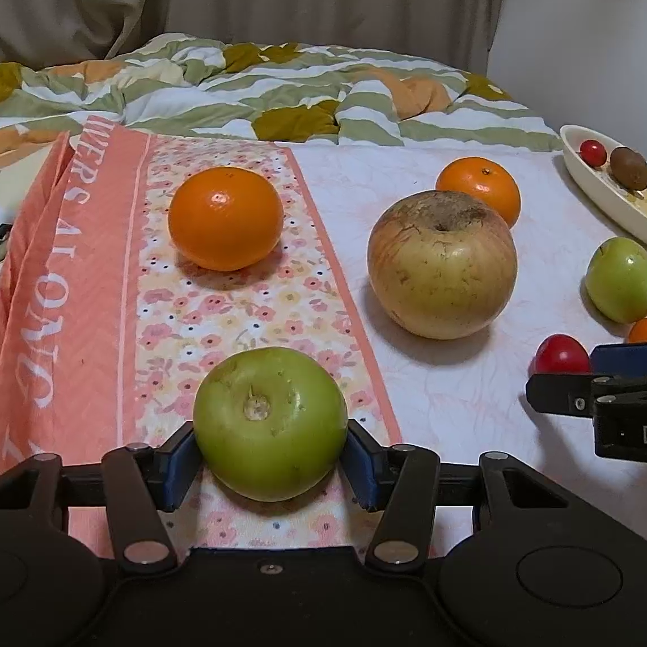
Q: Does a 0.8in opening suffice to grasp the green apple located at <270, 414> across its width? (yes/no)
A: no
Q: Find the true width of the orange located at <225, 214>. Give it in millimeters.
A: Looks like 58mm.
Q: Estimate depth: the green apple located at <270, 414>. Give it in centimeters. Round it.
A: 12cm.
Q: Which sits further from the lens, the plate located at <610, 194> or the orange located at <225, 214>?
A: The plate is the more distant one.
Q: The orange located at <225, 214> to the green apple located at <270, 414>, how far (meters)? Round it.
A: roughly 0.11m
